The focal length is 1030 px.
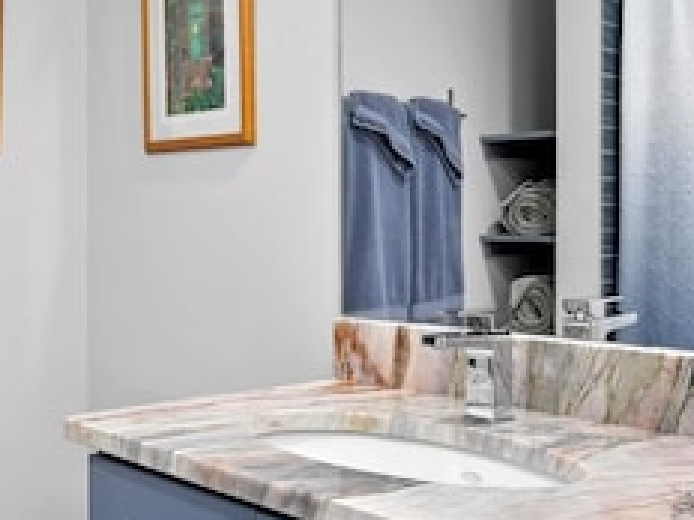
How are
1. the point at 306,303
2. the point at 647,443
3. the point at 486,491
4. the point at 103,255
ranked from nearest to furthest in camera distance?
the point at 486,491 → the point at 647,443 → the point at 306,303 → the point at 103,255

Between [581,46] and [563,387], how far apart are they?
1.73ft

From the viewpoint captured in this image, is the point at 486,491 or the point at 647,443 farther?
the point at 647,443

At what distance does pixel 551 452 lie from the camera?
1.44 metres

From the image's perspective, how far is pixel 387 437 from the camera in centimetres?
164

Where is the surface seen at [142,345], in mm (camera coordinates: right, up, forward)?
(-486, -200, 2391)

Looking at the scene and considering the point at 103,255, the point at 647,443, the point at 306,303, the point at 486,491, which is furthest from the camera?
the point at 103,255

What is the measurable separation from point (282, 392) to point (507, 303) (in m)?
0.41

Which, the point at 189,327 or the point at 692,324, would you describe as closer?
the point at 692,324

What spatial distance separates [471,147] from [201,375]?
2.66ft

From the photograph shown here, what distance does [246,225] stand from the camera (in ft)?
6.95

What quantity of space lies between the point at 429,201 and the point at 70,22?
1.13 meters

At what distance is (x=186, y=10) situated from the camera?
219cm

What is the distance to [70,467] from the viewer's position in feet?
8.24

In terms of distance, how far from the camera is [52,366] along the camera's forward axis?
8.15 feet

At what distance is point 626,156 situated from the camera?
63.0 inches

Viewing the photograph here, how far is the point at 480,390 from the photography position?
1.65 metres

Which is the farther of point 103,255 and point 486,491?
point 103,255

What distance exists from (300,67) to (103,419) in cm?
82

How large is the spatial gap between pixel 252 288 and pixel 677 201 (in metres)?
0.89

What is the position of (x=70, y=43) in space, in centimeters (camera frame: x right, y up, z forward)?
(-70, 54, 249)

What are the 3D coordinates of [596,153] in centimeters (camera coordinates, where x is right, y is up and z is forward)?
(37, 16, 165)

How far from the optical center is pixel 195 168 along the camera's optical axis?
2.22 meters
